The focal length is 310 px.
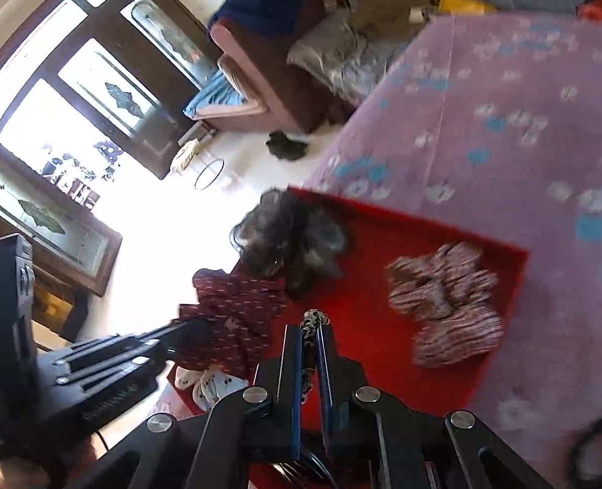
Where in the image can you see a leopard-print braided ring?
(312, 320)

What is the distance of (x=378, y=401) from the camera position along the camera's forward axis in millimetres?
74

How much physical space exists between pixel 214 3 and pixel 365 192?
3.36 meters

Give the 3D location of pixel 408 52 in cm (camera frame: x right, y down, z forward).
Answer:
(17.3, -31.4, 40.7)

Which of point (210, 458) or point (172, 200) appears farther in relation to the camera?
point (172, 200)

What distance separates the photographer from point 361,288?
0.803 ft

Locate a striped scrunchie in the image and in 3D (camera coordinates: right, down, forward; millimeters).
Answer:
(449, 309), at (93, 40, 174)

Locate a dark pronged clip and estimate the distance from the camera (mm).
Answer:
(309, 479), 174 mm

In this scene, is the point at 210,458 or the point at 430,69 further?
the point at 430,69

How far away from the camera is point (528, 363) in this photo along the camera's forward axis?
150mm

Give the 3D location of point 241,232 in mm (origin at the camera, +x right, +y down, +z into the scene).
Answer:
(-49, -10, 253)

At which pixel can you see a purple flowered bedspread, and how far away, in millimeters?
(534, 133), 225 millimeters

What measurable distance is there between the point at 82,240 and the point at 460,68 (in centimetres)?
331.2

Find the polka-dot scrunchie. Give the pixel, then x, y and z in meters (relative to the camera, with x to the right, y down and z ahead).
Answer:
[234,309], at (-0.051, 0.049, 0.228)

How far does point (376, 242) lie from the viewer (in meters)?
0.26

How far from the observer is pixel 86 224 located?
2.64 m

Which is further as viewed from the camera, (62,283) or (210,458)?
(62,283)

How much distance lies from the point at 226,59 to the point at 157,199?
71.52 inches

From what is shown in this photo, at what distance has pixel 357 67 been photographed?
1.22 metres

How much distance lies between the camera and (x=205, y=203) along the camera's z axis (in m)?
2.21

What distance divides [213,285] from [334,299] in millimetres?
99

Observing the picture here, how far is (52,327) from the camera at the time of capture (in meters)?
2.53
